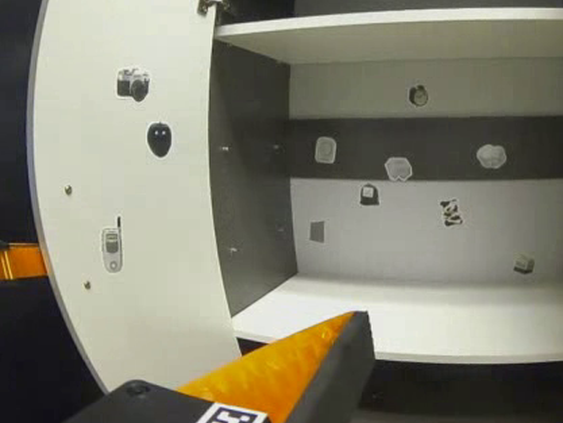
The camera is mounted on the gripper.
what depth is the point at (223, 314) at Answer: approximately 11.3 in
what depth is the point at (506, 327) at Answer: approximately 10.0 in
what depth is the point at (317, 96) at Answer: approximately 14.0 in
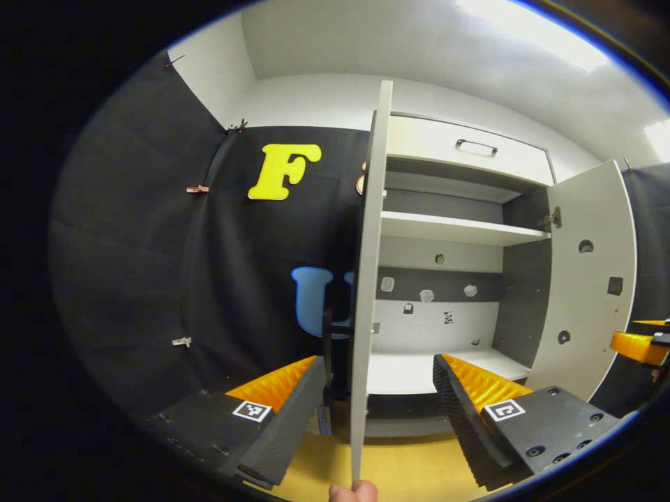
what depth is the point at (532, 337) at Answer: approximately 7.2 in
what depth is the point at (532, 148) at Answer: approximately 7.1 in
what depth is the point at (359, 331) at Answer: approximately 3.3 in
